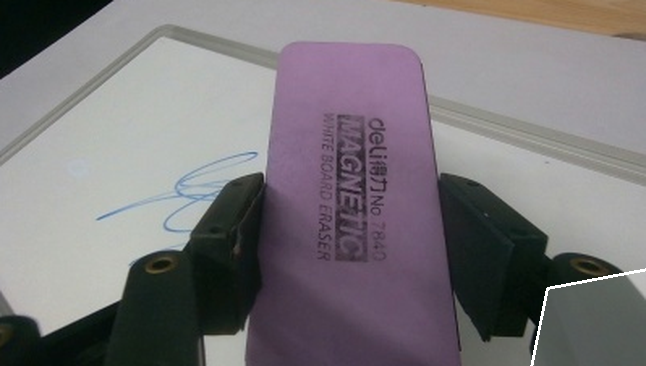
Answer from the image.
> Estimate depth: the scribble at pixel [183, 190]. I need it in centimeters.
The camera is 22.8 centimeters from the scribble at pixel [183, 190].
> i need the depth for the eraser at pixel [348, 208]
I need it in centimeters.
Close to 9.2 centimeters.
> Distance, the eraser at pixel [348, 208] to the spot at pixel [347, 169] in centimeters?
About 1.1 centimeters, straight-line.
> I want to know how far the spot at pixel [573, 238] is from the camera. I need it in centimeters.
The depth is 16.0 centimeters.
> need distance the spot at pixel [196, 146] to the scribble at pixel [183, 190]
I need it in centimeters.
The distance is about 3.7 centimeters.
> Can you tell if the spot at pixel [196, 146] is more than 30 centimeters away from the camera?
No
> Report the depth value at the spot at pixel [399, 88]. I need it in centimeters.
Maybe 11.3 centimeters.
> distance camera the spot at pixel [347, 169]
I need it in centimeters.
It's about 9.6 centimeters away.
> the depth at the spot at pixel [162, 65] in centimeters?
It's about 32.0 centimeters away.
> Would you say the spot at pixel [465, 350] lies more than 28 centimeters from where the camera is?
No
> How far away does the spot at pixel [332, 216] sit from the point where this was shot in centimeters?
Close to 9.1 centimeters.
